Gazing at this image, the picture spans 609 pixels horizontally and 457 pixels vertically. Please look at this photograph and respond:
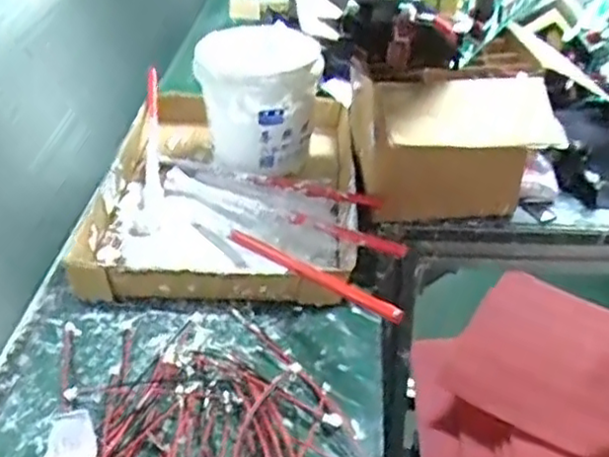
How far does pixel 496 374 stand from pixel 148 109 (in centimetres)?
63.5

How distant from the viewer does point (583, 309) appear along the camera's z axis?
103.5cm

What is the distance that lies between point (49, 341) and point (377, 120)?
0.32 meters

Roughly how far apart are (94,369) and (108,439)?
2.77 inches

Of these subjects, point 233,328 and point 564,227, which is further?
point 564,227

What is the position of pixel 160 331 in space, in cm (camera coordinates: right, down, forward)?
(-11.3, 8.0, 52.9)

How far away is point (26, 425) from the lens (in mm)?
458

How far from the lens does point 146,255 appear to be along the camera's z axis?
1.996ft

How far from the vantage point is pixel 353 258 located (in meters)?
0.55

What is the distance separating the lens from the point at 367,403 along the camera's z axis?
469 mm

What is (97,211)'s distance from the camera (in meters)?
0.62

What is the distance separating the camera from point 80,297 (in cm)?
56.3

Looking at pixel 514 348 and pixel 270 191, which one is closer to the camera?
pixel 270 191

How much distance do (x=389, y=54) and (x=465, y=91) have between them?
7.6 centimetres

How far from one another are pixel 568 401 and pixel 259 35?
710 mm

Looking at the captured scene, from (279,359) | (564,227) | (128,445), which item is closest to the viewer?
(128,445)

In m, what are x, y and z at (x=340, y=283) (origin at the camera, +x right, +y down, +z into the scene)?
(0.025, 0.039, 0.481)

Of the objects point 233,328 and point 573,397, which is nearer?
point 233,328

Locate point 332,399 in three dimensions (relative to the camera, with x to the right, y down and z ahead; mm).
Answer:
(19, 119, 469)

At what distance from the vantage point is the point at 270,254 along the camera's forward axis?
21.73 inches

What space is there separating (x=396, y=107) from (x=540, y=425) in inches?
24.18

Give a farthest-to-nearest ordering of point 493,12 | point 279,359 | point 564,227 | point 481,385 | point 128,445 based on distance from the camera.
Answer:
point 481,385
point 493,12
point 564,227
point 279,359
point 128,445

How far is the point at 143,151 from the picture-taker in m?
0.72
